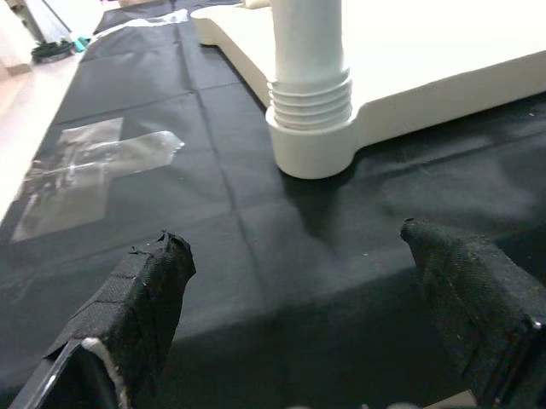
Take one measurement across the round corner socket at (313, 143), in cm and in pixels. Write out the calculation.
Actual size ~ 5.1 cm
Opposite edges: (272, 142), (356, 145)
Size in the image = sqrt((356 - 272)**2 + (145 - 142)**2) = 84 px
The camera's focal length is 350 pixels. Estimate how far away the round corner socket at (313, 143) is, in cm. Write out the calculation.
Depth = focal length * actual size / size in the image = 350 * 5.1 / 84 = 21.2 cm
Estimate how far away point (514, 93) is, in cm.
23.3
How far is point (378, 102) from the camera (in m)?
0.208
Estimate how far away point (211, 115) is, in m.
0.302
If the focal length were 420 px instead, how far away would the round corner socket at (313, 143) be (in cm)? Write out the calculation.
Depth = focal length * actual size / size in the image = 420 * 5.1 / 84 = 25.5 cm
